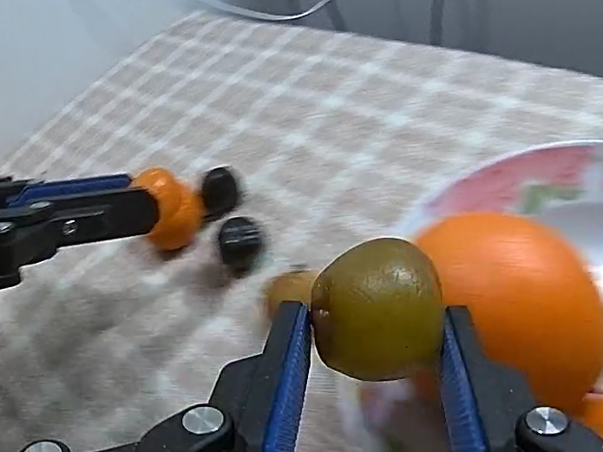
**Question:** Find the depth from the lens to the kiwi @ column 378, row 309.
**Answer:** 10.6 centimeters.

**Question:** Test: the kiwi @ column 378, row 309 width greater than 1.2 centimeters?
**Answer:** Yes.

